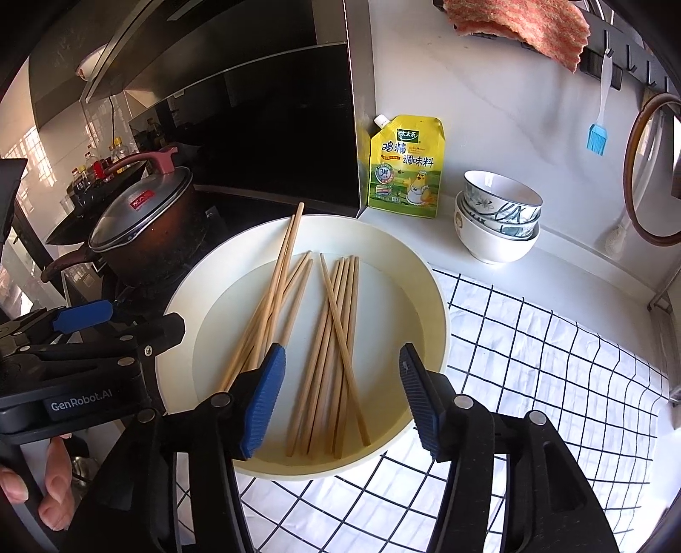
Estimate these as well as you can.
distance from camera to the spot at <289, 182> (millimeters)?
Maybe 470mm.
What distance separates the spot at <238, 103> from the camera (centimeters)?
Looks like 37.3cm.
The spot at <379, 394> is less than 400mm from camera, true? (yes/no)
Yes
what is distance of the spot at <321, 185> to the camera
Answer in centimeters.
It's roughly 44.1cm from the lens.
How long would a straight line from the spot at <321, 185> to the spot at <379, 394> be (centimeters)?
The distance is about 36.1cm.
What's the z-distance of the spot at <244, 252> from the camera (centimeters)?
32.4cm, roughly.
